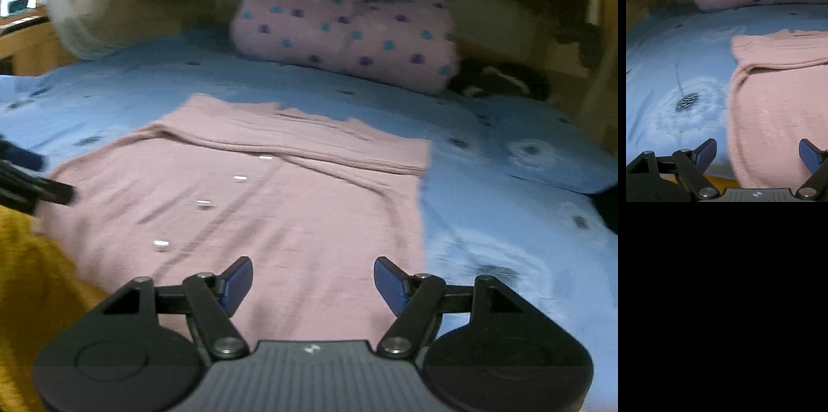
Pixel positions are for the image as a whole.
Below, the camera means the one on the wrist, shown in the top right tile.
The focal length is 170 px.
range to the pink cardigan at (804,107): 0.220m
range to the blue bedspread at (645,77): 0.446m
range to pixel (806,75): 0.282m
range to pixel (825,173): 0.065m
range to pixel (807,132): 0.186m
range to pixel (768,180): 0.154m
